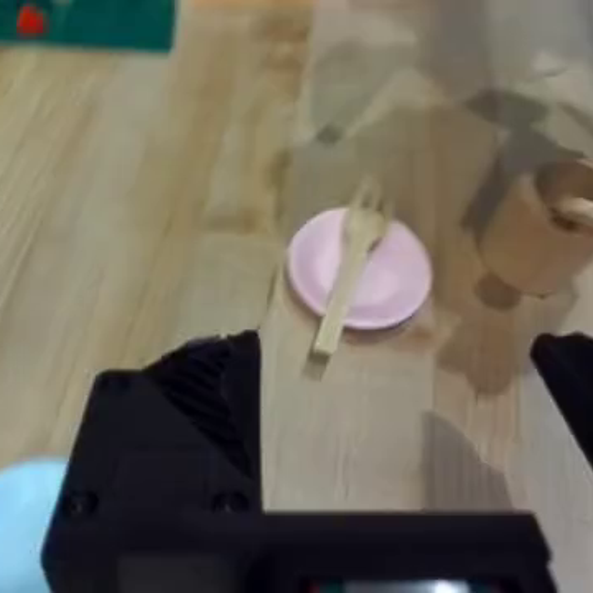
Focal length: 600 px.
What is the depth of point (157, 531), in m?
0.098
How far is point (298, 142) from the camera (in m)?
0.391
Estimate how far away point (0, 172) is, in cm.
36.2
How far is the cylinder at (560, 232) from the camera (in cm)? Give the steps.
Actual span ≈ 5.6 cm
Opposite edges: (512, 187), (590, 260)
Span in the image = √((590 − 512)² + (260 − 187)²) = 107 px
Depth = focal length × actual span ÷ span in the image = 600 × 5.6 ÷ 107 = 31.4 cm
